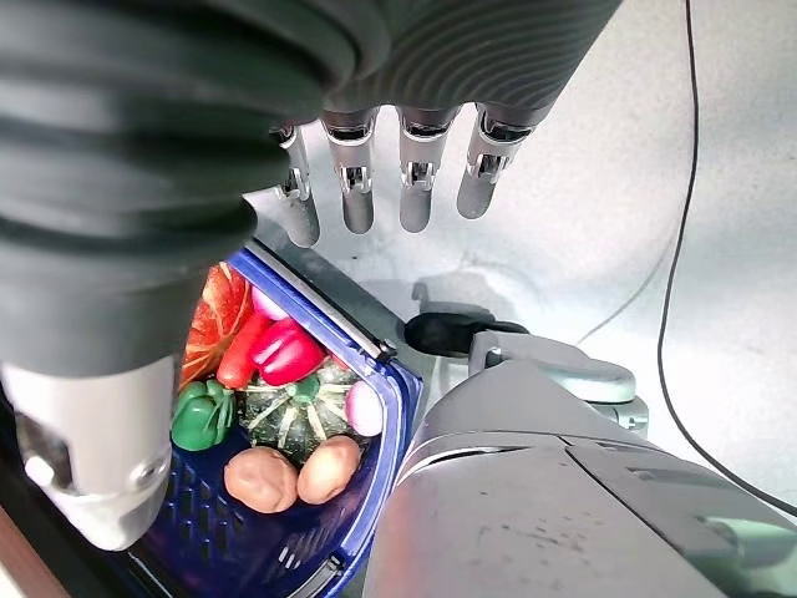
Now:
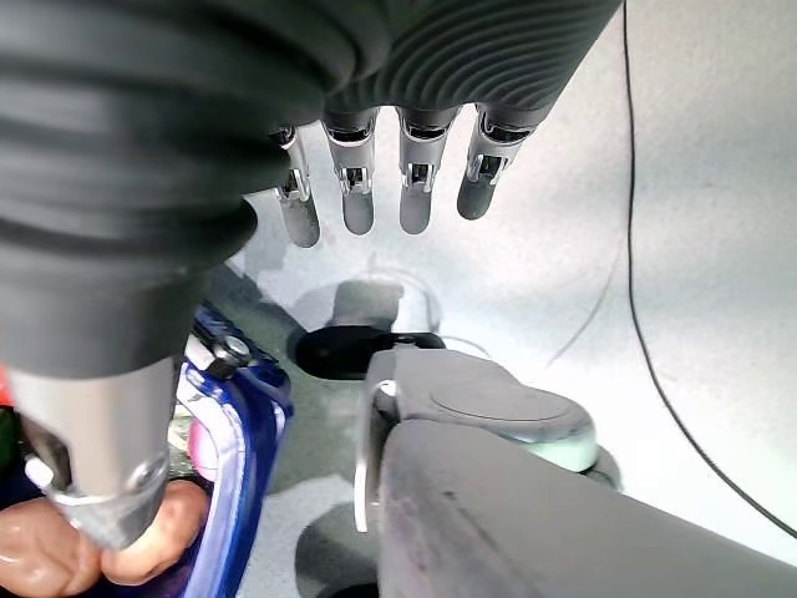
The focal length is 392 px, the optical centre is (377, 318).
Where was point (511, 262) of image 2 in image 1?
[586, 253]
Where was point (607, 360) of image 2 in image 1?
[689, 338]
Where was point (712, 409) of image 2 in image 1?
out of view
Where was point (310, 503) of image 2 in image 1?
hidden
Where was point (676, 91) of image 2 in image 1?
[749, 71]
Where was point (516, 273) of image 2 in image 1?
[591, 263]
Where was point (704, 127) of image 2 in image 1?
[781, 102]
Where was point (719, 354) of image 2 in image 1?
out of view
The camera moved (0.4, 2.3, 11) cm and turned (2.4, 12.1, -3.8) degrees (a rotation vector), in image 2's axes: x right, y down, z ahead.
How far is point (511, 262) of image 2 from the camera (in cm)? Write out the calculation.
Same point in image 1: (586, 253)
Lens distortion: small
With the camera's turn undone = (586, 253) rotated by (-2.4, -12.1, 3.8) degrees = (491, 285)
Shift in y = 285 - 262 = 23 px
Pixels from centre = 285 - 318 = -33 px
Depth = (focal length × move down - pixels from centre × move ahead) / shift = (392 × 2.3 - (-33) × 11) / 23 = (901.6 - (-363)) / 23 = 1264.6 / 23 = 55.0 cm
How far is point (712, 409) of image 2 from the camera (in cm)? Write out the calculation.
Same point in image 1: out of view, so can't triangulate
Estimated depth ≈ 56.5 cm
